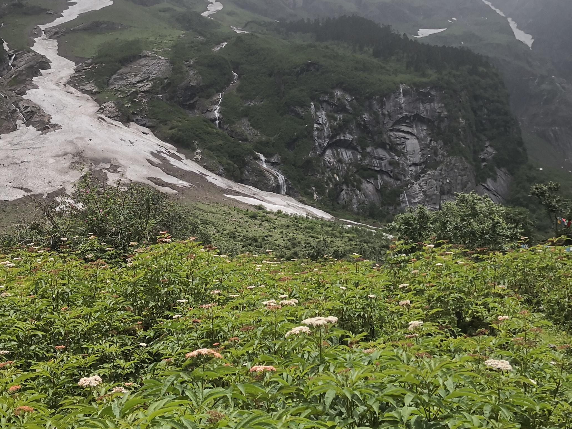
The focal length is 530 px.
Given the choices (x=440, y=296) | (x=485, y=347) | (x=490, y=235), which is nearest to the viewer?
(x=485, y=347)

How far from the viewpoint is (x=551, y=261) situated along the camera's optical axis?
577 inches

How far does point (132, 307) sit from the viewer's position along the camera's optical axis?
11.4 meters

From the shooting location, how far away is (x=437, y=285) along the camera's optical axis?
1153 centimetres

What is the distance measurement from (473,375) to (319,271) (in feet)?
27.1

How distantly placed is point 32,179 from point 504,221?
49.8 meters

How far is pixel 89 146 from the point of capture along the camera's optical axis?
72.1m

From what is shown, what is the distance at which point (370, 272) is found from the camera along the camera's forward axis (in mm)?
13475

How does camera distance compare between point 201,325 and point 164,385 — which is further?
point 201,325

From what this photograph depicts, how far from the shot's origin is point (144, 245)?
23357mm

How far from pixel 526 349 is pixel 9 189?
60.7 metres

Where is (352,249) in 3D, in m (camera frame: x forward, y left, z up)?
(46.40, -5.85, -2.90)

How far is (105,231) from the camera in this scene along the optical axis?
1032 inches

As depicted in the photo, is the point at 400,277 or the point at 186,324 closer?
the point at 186,324

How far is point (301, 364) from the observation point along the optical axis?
574 cm

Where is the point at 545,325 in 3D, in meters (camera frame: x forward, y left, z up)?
(8.48, -4.09, -1.71)

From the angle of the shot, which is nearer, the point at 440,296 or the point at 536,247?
the point at 440,296

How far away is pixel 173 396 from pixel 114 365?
4.59 metres

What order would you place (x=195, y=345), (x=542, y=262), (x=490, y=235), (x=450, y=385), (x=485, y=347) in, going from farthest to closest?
(x=490, y=235)
(x=542, y=262)
(x=195, y=345)
(x=485, y=347)
(x=450, y=385)

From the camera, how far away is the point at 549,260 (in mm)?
14642

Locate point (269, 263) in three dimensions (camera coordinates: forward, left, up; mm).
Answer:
(16058, 467, -1387)

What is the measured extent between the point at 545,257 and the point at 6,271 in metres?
13.9

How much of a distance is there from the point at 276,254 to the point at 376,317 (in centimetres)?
2757
